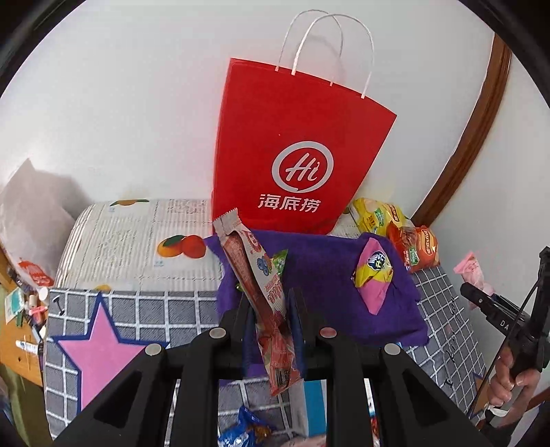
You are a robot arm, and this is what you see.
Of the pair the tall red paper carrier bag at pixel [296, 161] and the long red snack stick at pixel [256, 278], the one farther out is the tall red paper carrier bag.
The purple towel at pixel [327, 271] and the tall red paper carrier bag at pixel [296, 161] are 7.7 in apart.
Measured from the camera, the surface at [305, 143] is 9.3 in away.
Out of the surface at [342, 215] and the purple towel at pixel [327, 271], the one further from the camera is the surface at [342, 215].
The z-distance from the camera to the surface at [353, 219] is 19.3 in.
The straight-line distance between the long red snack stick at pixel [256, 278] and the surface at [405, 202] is 26.6 in.
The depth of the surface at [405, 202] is 23.0 in.
